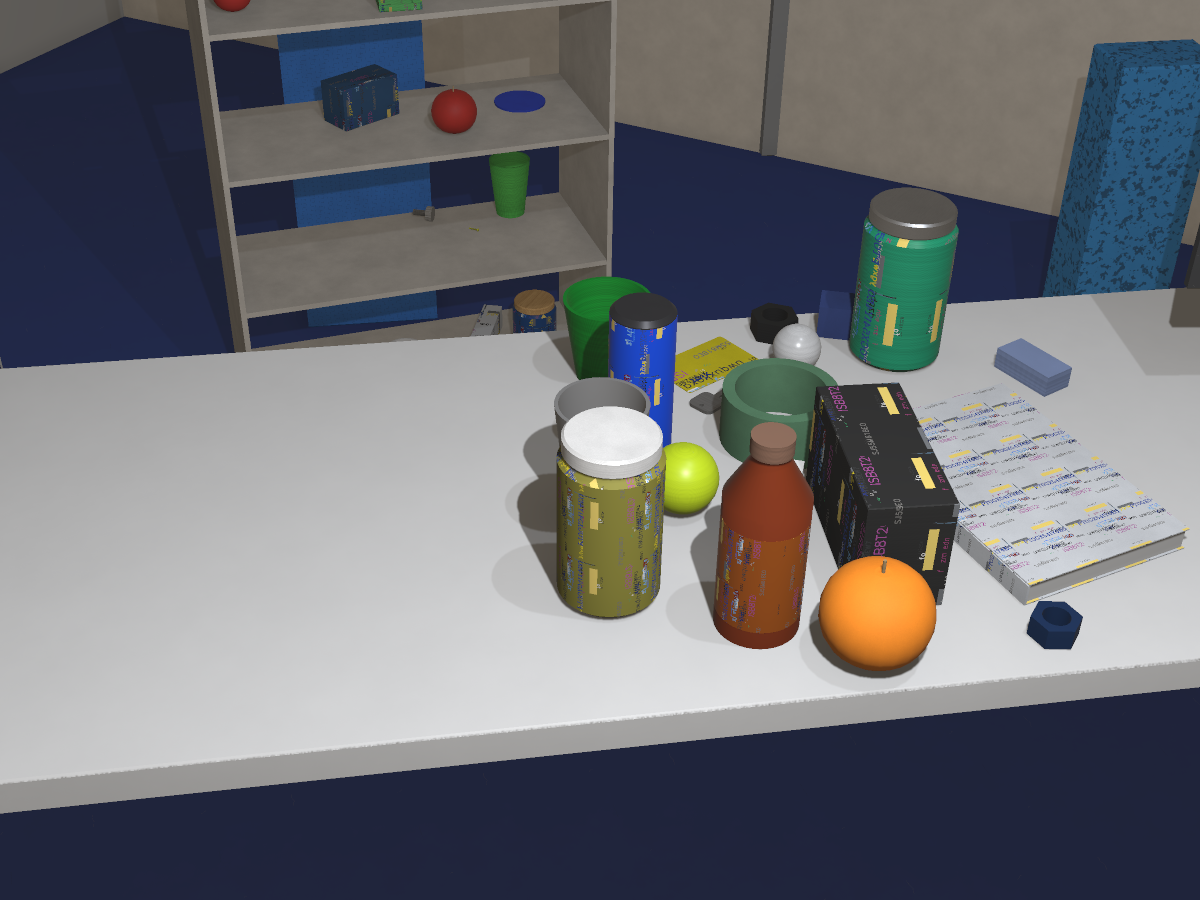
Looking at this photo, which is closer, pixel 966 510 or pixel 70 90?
pixel 966 510

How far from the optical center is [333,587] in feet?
3.73

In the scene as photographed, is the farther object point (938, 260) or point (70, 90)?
point (70, 90)

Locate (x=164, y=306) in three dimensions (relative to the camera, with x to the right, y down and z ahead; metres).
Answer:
(-0.909, -0.299, 3.258)

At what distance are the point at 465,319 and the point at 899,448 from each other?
215.6cm

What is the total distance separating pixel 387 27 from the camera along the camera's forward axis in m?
2.86

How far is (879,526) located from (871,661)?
0.318 feet

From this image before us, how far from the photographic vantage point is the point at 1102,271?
2.79 meters

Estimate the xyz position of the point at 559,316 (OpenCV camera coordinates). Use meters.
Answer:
(-0.084, -0.276, 3.228)

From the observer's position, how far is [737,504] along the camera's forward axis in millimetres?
1034

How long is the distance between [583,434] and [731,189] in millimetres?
2776

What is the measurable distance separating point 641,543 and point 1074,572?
0.33m

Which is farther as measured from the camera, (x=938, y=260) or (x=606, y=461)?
(x=938, y=260)

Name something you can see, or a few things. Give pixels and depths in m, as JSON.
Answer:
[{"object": "box", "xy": [880, 481], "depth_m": 1.098}, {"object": "jar", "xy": [903, 279], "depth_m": 1.328}]

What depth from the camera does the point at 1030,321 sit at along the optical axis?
146.4cm

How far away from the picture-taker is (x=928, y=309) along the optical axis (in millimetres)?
1349

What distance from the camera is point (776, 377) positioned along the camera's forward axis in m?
1.31

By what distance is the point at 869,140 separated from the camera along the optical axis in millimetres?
3769
